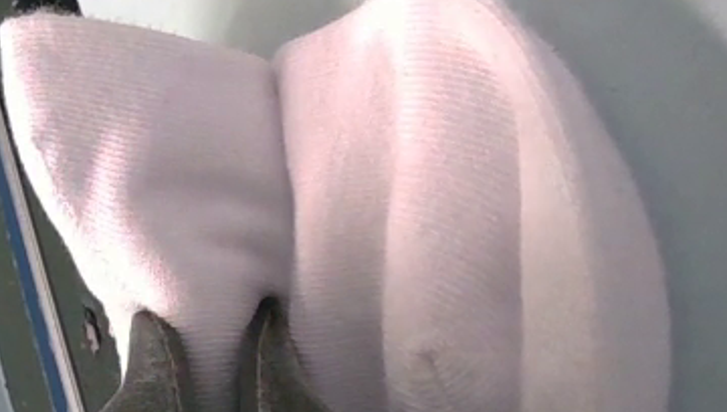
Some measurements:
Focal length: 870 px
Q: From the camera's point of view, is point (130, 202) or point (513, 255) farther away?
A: Point (130, 202).
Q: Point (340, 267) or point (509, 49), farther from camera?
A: Point (340, 267).
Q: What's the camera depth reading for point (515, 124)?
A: 9.7 cm.
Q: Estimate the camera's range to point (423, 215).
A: 10.6 cm.
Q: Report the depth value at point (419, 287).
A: 10.6 cm.
